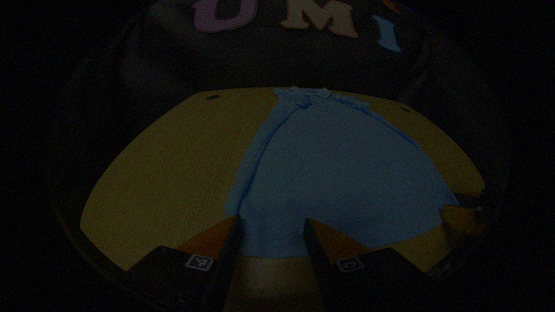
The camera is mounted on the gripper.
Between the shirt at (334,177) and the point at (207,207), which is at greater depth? shirt at (334,177)
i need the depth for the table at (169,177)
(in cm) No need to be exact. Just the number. 18
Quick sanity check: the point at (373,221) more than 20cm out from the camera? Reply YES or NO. NO.
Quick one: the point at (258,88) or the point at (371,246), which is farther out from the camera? point at (258,88)
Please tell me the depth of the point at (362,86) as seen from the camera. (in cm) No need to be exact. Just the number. 58
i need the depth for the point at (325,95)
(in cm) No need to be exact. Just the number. 48
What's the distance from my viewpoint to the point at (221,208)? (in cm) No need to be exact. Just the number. 15
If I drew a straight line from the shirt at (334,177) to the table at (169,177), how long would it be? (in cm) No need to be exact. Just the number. 22
